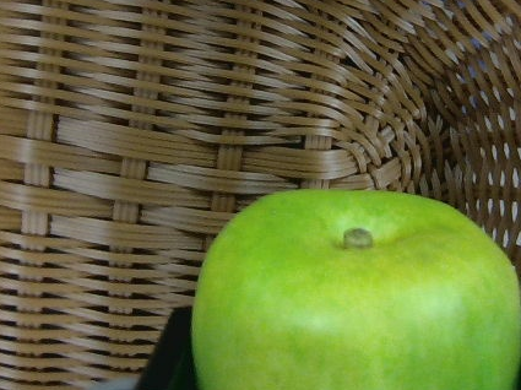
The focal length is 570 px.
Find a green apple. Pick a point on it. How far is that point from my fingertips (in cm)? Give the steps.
Where the fingertips would meet: at (349, 325), depth ≈ 16.0 cm
Green apple: at (345, 303), depth ≈ 11.8 cm
Forward = object depth - fingertip depth = 11.8 - 16.0 = -4.2 cm
Right of the fingertips ≈ -0.4 cm
Down from the fingertips ≈ -2.0 cm
Distance = √(forward² + right² + down²) = √((-4.2)² + (-0.4)² + (-2.0)²) = 4.7 cm
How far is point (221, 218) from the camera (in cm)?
20.8
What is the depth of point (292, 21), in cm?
21.2
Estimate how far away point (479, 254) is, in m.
0.137
